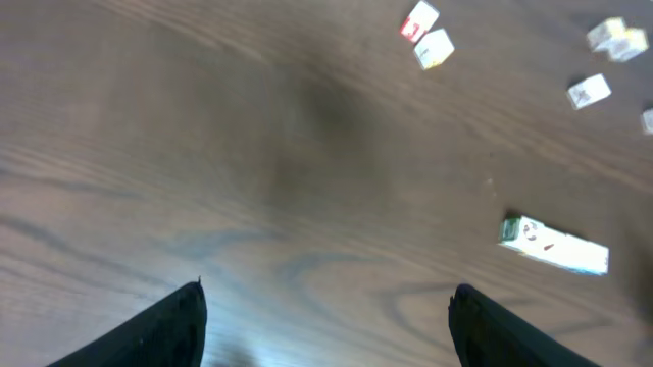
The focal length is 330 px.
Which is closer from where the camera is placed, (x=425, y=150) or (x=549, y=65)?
(x=425, y=150)

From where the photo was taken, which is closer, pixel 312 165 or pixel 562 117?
pixel 312 165

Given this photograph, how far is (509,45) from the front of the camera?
456 mm

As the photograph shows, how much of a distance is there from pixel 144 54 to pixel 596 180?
1.901 ft

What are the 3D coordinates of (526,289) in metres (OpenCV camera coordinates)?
(0.232, 0.123, 0.385)

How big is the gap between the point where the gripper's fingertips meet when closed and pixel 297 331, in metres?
0.26

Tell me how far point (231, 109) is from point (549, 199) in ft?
1.32

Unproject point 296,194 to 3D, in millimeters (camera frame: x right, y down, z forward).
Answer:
(-34, 10, 352)

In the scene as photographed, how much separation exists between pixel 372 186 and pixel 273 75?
168mm

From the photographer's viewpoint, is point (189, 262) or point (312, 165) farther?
point (312, 165)

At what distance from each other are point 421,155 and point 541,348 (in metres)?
0.35

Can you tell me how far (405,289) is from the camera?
0.36m

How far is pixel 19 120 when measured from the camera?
1.026 feet

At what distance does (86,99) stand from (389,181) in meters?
0.33

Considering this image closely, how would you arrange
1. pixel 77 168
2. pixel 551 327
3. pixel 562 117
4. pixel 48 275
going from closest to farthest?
pixel 48 275
pixel 77 168
pixel 551 327
pixel 562 117

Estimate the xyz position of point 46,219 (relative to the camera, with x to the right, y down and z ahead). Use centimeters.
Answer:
(-25.8, 3.2, 30.0)

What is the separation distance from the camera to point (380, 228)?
0.36 m

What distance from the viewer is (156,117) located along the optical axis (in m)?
0.34

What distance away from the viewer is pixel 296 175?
0.36m

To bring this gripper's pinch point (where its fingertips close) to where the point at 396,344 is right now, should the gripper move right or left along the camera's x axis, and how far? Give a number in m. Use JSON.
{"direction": "right", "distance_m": 0.071}

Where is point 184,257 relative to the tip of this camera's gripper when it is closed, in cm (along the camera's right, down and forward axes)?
(-13.8, 3.7, 22.2)

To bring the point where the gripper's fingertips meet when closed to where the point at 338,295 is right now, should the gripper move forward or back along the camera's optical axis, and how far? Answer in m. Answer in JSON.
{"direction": "forward", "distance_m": 0.245}

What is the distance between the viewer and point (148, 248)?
312 millimetres

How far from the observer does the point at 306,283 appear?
1.102ft

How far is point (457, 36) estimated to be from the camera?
0.44 metres

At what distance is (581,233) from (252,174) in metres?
0.41

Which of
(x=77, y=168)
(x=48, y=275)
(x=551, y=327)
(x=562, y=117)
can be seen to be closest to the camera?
(x=48, y=275)
